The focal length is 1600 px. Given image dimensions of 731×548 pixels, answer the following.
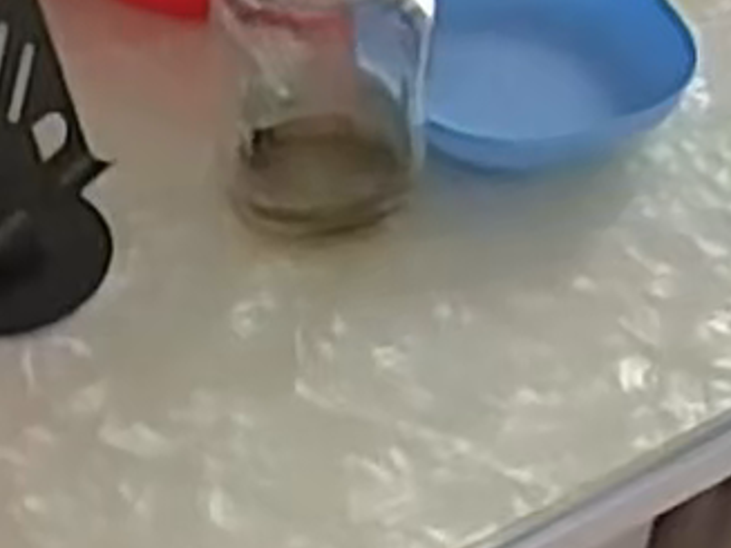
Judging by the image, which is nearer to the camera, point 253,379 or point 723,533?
point 253,379

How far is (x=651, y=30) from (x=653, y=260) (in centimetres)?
11.5

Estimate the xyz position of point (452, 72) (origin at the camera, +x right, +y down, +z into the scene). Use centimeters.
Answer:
(3.5, -8.2, 65.9)

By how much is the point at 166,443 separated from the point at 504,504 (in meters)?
0.116

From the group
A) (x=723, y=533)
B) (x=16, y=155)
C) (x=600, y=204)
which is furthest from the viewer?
(x=723, y=533)

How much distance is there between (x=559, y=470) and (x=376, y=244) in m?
0.117

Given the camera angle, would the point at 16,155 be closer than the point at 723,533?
Yes

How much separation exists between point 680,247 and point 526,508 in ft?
0.454

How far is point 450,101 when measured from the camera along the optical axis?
65.0 cm

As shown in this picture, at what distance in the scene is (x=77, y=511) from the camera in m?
0.529

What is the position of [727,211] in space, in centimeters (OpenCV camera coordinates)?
(14.2, -2.5, 64.5)

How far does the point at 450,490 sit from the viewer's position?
21.41 inches

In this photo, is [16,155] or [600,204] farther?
[600,204]

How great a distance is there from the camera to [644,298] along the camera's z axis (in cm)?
60.6

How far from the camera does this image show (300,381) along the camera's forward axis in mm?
576

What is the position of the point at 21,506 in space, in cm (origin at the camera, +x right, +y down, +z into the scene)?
(-11.4, 7.7, 52.7)

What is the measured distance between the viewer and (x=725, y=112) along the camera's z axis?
68.7cm

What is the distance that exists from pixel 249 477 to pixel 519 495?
0.091m

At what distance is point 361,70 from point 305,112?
0.029 metres

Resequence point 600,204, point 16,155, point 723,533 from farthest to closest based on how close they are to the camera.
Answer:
point 723,533 > point 600,204 > point 16,155

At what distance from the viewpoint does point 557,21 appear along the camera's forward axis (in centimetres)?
68.0

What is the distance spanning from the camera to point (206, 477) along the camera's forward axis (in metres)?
0.542

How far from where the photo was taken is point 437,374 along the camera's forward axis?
0.579m
